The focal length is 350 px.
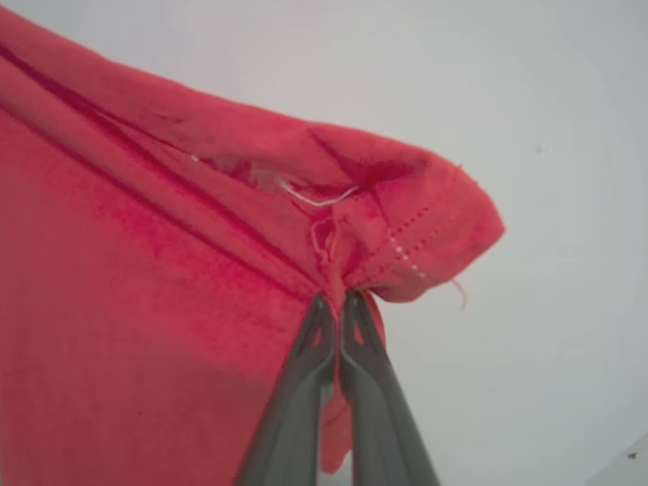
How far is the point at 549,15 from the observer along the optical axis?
0.930 ft

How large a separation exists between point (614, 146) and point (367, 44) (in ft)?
0.819

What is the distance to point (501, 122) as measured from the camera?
1.041 feet

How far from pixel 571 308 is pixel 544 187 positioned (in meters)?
0.150

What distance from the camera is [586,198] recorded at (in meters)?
0.341

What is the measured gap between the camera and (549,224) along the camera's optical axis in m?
0.354

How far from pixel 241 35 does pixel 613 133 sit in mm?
355

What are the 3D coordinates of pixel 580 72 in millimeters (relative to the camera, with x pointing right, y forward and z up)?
(226, 298, 150)

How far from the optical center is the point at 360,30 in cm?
30.4

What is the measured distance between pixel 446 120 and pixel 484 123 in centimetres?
3.4

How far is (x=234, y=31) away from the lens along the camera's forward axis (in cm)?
31.8

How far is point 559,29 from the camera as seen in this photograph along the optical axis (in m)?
0.287

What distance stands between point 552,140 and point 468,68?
105 mm

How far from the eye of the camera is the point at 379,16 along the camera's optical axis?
0.298m

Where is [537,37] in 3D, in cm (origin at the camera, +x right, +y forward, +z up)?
(18.2, 29.0, 17.6)

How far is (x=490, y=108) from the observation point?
313mm

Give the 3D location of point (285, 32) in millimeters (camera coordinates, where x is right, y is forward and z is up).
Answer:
(-35, 314, 190)

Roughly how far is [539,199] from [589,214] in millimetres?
57
